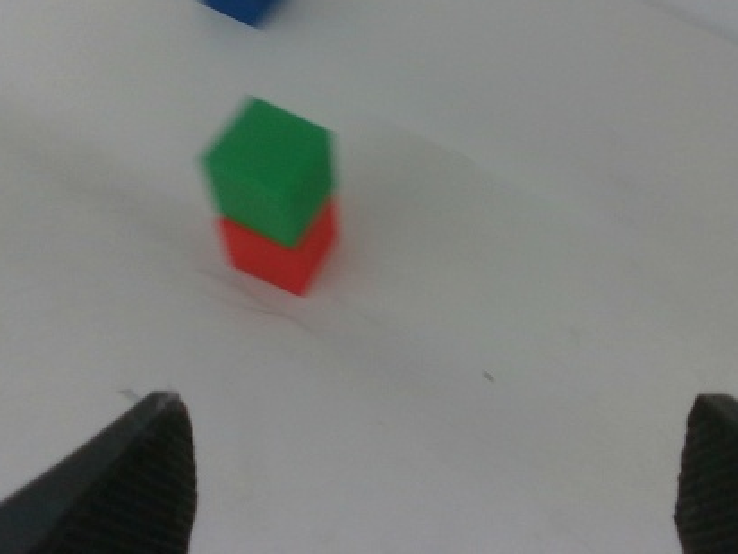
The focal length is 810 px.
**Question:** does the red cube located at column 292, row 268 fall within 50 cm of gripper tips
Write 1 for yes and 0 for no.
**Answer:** 1

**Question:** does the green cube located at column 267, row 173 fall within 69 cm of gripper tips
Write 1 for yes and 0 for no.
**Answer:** 1

